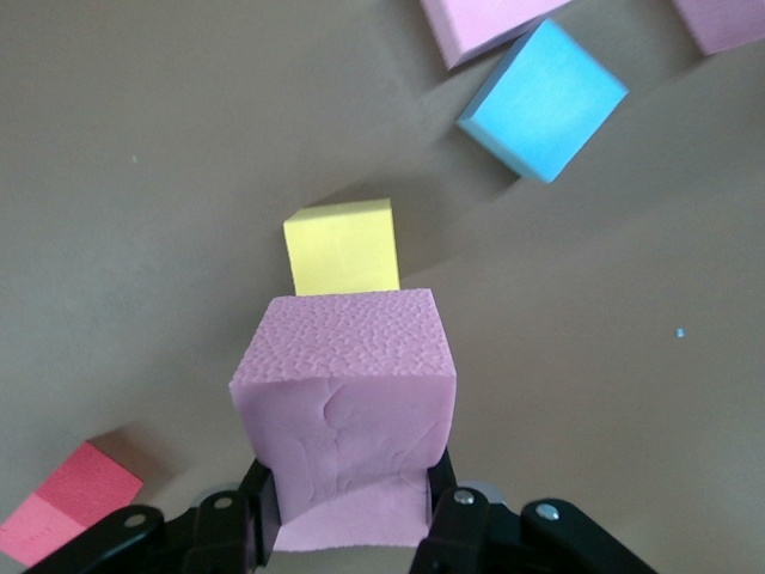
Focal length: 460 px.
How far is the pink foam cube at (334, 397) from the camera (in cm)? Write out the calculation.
True size ≈ 5.9 cm
Opposite edges: (242, 419), (454, 370)
Apparent size = √((454 - 242)² + (419 - 370)²) = 218 px
Depth = focal length × true size / apparent size = 460 × 5.9 / 218 = 12.4 cm
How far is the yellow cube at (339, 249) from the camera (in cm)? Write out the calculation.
True size ≈ 6.2 cm
Opposite edges: (289, 255), (395, 244)
Apparent size = √((395 - 289)² + (255 - 244)²) = 107 px
Depth = focal length × true size / apparent size = 460 × 6.2 / 107 = 26.7 cm
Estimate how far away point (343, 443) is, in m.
0.131
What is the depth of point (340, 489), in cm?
13.7
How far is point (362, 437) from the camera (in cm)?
13.0
